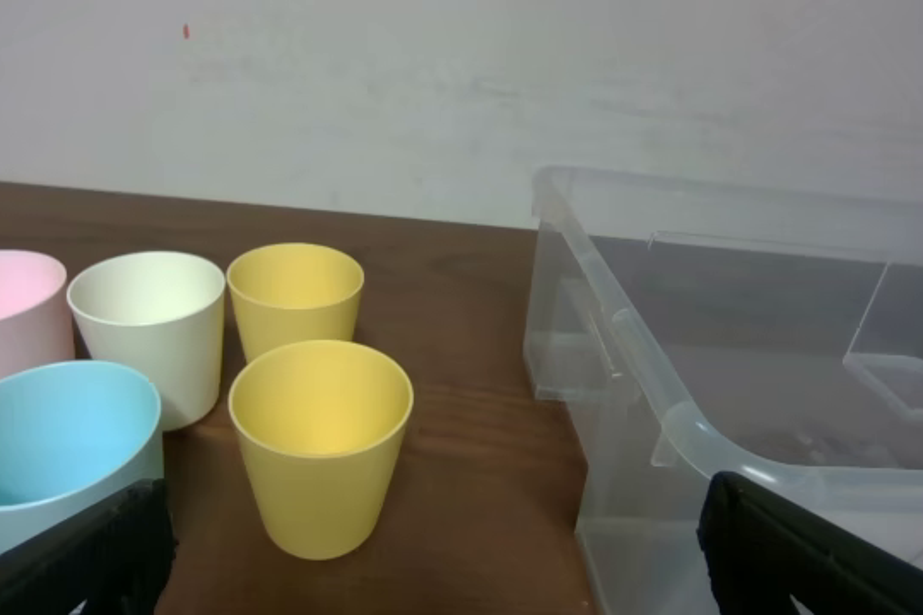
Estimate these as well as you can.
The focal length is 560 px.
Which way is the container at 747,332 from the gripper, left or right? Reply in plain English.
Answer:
To reach the container at 747,332, the hand has to go right.
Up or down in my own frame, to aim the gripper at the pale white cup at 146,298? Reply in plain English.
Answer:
In the tool frame, the vertical direction toward the pale white cup at 146,298 is down.
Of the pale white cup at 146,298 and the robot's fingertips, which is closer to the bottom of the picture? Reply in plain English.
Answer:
The robot's fingertips are nearer the bottom of the picture than the pale white cup at 146,298.
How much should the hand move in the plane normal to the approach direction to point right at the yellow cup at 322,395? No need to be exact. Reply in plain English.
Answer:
To center the yellow cup at 322,395 on the tool axis, the gripper moves 5 centimeters to the left and 9 centimeters down.
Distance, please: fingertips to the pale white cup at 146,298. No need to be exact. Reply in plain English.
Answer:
The pale white cup at 146,298 is located 28 centimeters from the end effector's fingertips.
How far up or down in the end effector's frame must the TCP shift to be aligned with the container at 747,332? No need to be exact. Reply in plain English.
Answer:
The up/down move of the end effector in its own frame that lines it up with the container at 747,332 is 14 centimeters down.
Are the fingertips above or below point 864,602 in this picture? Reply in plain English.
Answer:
The fingertips appear above point 864,602 in the picture.
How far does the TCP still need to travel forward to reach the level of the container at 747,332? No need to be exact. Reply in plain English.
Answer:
Along where the gripper points, the separation between its tips and the container at 747,332 is 32 centimeters.
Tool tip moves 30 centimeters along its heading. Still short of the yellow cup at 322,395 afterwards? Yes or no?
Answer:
no
